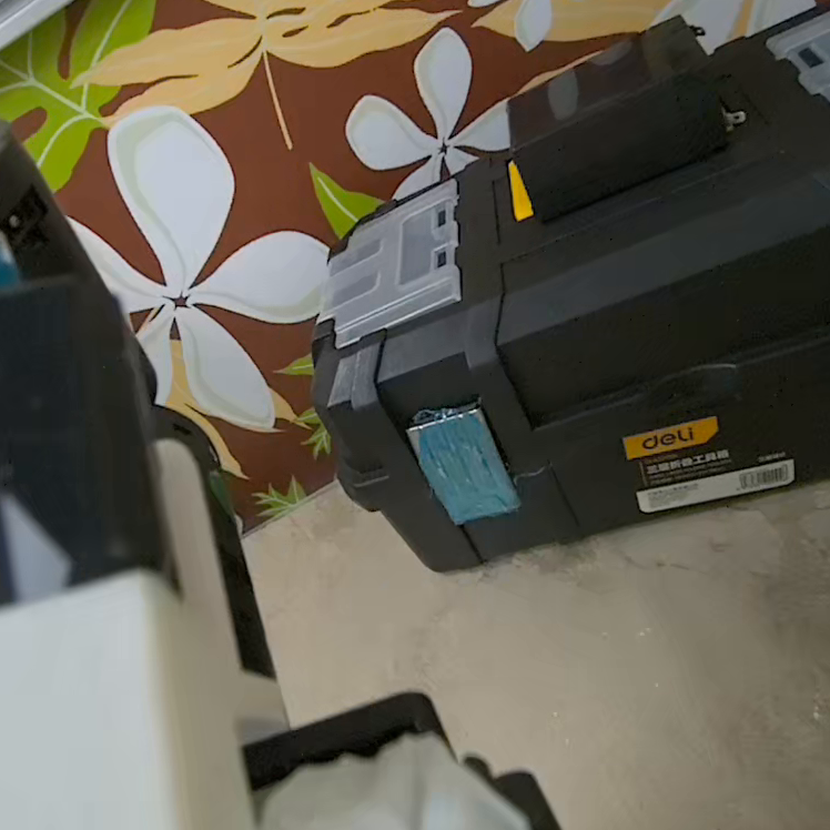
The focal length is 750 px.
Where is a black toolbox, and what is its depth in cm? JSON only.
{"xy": [807, 251], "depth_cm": 34.2}
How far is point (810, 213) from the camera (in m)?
0.338
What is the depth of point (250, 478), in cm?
69.3
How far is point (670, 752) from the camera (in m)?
0.381
